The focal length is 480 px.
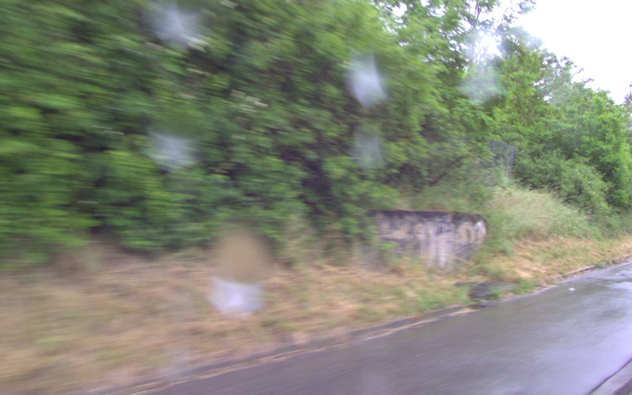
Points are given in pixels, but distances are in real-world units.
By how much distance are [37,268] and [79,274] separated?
1.10ft

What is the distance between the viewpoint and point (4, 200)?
3.80 meters

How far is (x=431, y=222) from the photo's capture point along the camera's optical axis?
8.74 meters

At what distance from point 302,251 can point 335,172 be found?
1119 millimetres

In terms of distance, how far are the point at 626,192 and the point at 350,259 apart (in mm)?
16790

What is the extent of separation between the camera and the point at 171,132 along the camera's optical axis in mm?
4865

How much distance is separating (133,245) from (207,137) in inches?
63.8

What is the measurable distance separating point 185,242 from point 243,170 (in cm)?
124

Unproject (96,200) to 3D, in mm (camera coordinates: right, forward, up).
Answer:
(-2095, 4463, -24)

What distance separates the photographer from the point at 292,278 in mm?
5738

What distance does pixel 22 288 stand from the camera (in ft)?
12.5

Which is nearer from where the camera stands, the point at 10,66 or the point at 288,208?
the point at 10,66

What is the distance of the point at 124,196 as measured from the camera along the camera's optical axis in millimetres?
4393

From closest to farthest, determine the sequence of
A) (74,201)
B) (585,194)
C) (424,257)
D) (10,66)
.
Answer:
(10,66) < (74,201) < (424,257) < (585,194)

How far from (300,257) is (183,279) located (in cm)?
189

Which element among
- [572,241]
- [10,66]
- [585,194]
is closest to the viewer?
[10,66]

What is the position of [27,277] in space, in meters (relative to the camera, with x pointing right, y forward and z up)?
(-2.40, 3.86, -0.64)

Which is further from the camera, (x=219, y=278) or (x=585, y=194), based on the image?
(x=585, y=194)

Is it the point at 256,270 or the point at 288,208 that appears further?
the point at 288,208

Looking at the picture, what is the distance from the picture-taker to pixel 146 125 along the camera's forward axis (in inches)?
194

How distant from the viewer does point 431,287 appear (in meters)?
7.13

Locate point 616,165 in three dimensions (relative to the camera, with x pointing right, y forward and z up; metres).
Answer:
(11.67, 19.30, 1.16)

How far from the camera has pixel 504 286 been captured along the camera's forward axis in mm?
8062
